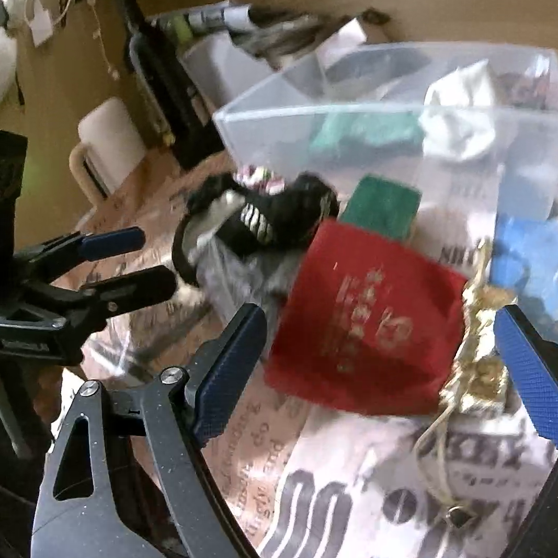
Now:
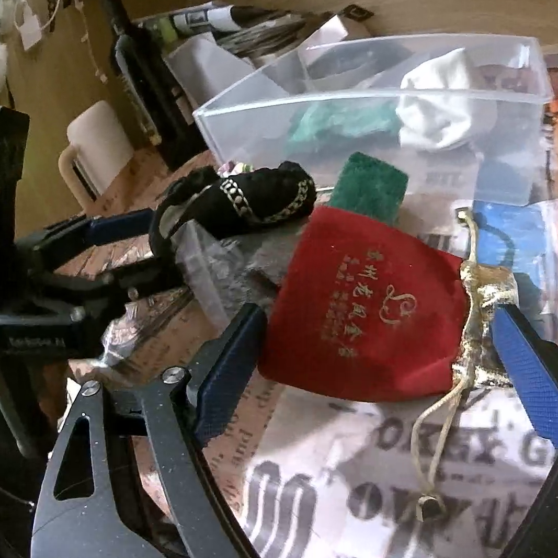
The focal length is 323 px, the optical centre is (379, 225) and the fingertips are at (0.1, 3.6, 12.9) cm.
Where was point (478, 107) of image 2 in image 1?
[501, 123]
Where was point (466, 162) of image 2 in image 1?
[488, 174]
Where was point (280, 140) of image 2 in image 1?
[300, 145]
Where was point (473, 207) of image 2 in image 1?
[495, 219]
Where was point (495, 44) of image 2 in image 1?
[515, 54]
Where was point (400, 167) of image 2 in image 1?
[413, 185]
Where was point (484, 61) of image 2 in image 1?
[503, 69]
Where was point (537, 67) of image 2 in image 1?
out of view
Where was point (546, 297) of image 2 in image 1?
out of view
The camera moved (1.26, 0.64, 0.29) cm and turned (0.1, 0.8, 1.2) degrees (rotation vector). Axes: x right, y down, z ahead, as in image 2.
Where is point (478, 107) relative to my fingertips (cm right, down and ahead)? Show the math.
Match in image 1: (501, 123)
Lens distortion: too large to triangulate
Estimated depth ≈ 14.6 cm
Right of the camera ≈ 4.8 cm
Down from the camera ≈ -5.8 cm
From the fingertips = (right, down, depth) - fingertips = (4.8, -5.8, 14.6) - (0.1, 3.6, 12.9) = (4.7, -9.4, 1.7) cm
Between the fingers? no
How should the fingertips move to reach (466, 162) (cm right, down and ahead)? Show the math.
Match in image 1: (488, 174)
Lens distortion: too large to triangulate
Estimated depth ≈ 17.4 cm
Right of the camera ≈ 4.9 cm
Down from the camera ≈ -3.5 cm
From the fingertips = (right, down, depth) - fingertips = (4.9, -3.5, 17.4) - (0.1, 3.6, 12.9) = (4.8, -7.1, 4.5) cm
Between the fingers? no
